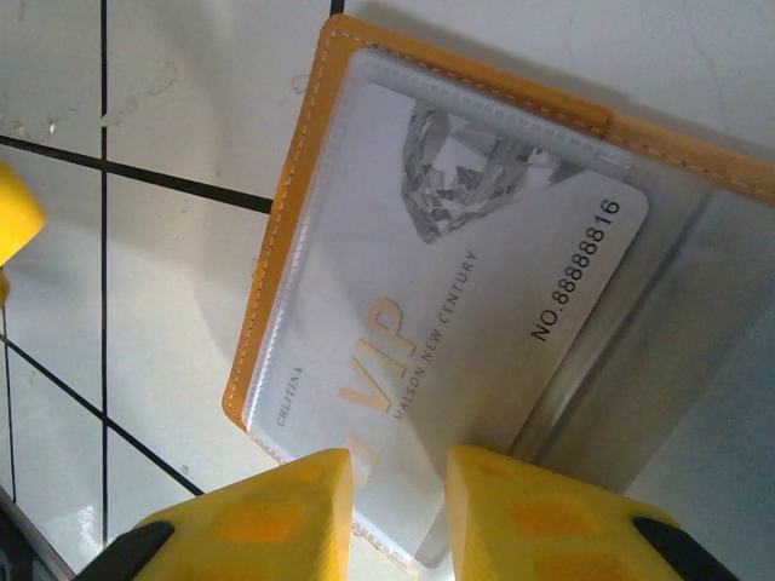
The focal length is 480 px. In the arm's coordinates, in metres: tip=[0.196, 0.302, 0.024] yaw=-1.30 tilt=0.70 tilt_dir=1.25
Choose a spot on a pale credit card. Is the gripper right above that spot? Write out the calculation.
Pale credit card: at (455, 259)
Going straight down, the gripper lands at: (411, 462)
Error right in the image ≈ 0.011 m
Error up in the image ≈ 0.042 m
Image right, in the arm's axes = (cos(yaw), sin(yaw)) = (cos(-1.30), sin(-1.30)) = (0.267, -0.964)
Image up, in the arm's axes = (-sin(yaw), cos(yaw)) = (0.964, 0.267)
Move = error right · image right + error up · image up = 0.011 · (0.267, -0.964) + 0.042 · (0.964, 0.267) = (0.043, 0.001) m
New position = tip + move = (0.196, 0.302) + (0.043, 0.001) = (0.239, 0.303) m
Distance to move = √(0.043² + 0.001²) = 0.043 m
Lined up (within 0.02 m)? 0.043 ≥ 0.02, so no
